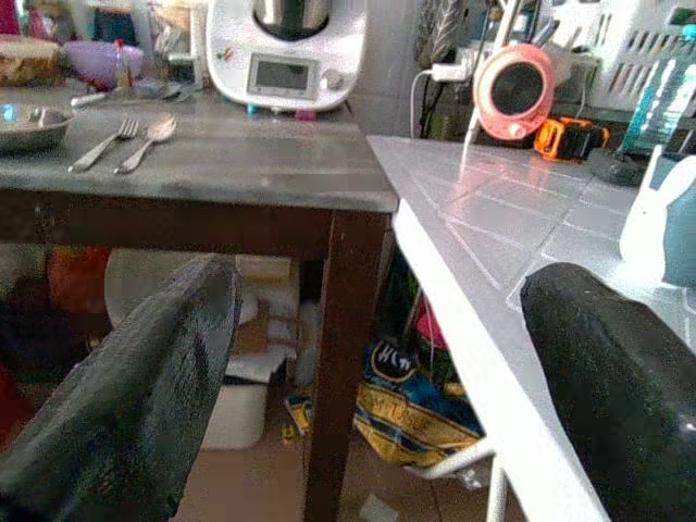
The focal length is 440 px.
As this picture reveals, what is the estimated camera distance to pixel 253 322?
98.0 centimetres

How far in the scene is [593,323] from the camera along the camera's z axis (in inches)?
2.94

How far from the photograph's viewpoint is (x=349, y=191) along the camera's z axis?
0.476m

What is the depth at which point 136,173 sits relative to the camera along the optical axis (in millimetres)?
459

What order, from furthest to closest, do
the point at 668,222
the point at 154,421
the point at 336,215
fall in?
the point at 336,215
the point at 668,222
the point at 154,421

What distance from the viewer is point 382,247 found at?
514mm

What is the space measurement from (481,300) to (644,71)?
71.4 centimetres

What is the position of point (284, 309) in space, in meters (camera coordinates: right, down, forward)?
(-0.149, 0.131, 1.031)

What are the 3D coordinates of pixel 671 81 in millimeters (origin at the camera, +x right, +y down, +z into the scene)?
(534, -284, 726)

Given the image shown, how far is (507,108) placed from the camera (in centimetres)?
73.7

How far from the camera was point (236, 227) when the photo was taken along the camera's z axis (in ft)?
1.582

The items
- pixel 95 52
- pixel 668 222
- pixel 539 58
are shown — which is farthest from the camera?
pixel 95 52

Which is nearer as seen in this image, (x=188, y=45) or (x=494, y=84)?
(x=494, y=84)

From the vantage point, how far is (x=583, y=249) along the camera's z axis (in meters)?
0.398

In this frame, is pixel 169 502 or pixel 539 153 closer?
pixel 169 502

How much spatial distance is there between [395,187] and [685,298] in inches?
11.56

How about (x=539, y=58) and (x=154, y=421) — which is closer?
(x=154, y=421)

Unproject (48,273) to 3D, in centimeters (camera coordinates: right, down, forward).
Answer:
(-69.7, 4.7, 101.9)

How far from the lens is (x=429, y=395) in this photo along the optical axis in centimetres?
86.5

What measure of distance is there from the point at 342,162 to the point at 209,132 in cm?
21.3

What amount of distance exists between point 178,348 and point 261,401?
0.945 m

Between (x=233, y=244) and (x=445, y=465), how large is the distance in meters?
0.577

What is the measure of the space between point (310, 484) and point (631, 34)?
939 millimetres
